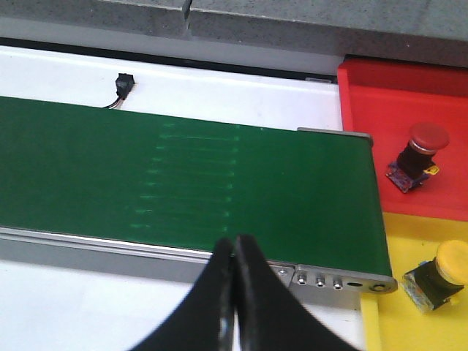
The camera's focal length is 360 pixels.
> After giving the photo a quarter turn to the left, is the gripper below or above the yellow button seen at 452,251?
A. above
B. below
B. below
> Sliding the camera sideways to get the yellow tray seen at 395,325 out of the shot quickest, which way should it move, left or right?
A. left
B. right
A. left
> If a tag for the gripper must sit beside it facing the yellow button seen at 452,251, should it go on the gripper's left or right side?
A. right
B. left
A. right
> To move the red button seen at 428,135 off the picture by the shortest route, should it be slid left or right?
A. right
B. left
A. right
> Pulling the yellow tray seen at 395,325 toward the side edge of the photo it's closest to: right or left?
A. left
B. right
B. right
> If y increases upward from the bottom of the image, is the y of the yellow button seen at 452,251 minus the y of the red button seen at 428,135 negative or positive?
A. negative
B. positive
A. negative
